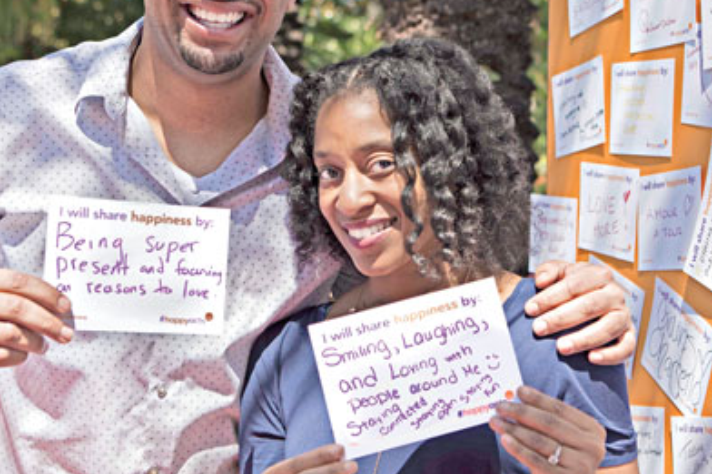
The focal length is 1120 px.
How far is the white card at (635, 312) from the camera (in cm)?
250.2
